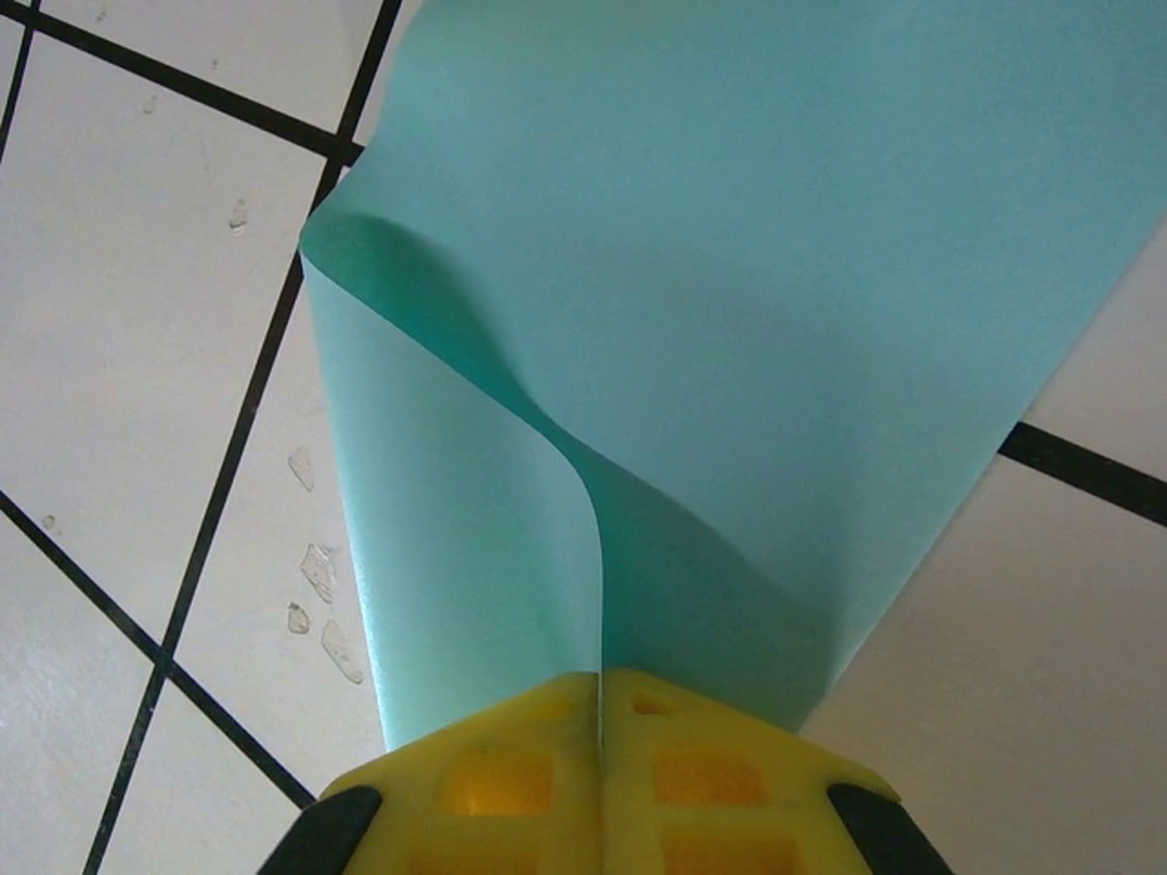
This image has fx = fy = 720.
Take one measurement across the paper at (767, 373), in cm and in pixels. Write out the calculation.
Actual size: about 10.1 cm
Opposite edges: (321, 373), (1053, 373)
Size in the image = 1053 - 321 = 732 px
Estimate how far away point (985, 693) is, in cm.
7.7
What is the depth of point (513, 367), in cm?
10.0
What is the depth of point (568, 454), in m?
0.097
